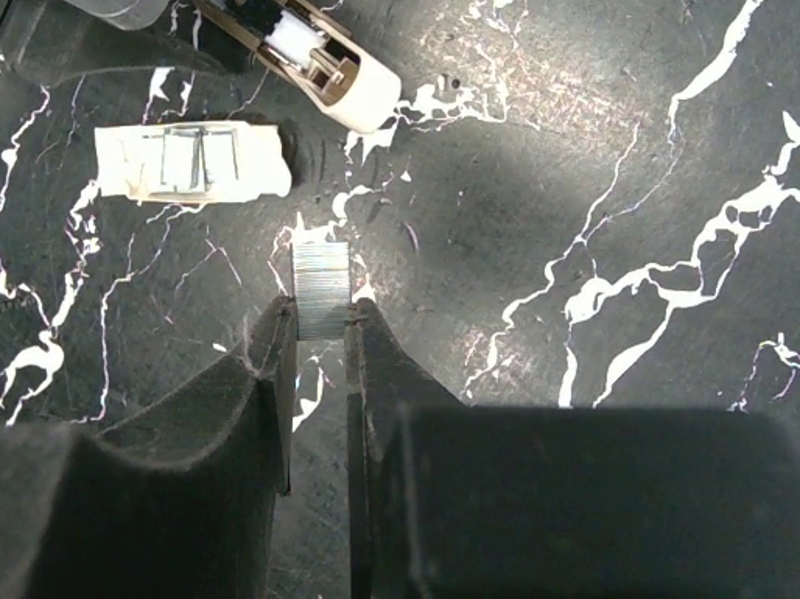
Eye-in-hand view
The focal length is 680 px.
Do you know how wide the tray at column 190, row 161 is? I need it in m. Number only.

0.032

distance camera the stapler at column 294, row 39
I need it in m. Number only.

0.245

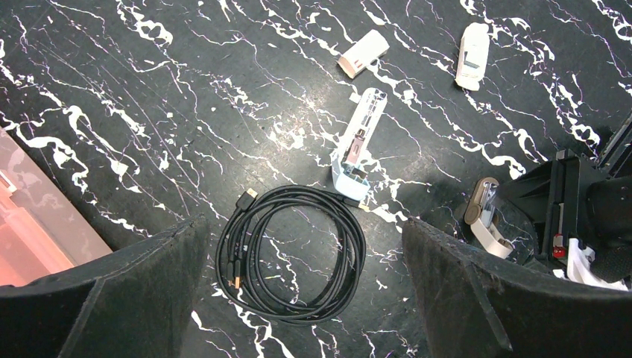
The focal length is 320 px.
Do you know how wide the small white block at column 363, row 53 is? I need it in m. Number only.

0.029

distance camera the light-blue stapler at column 358, row 149
I need it in m. Number only.

0.338

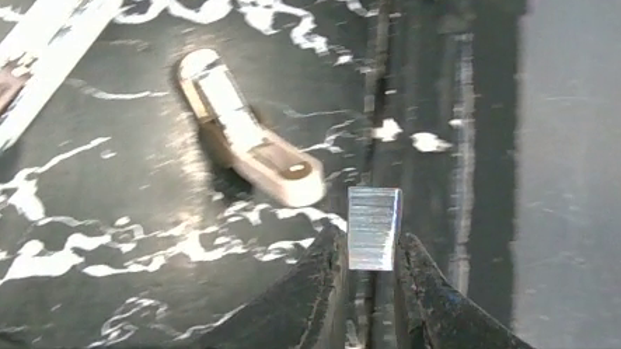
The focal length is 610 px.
Do you know how wide the staples at column 373, row 227 is? I need it in m. Number only.

0.012

distance camera the staples at column 373, row 227
I need it in m. Number only.

0.144

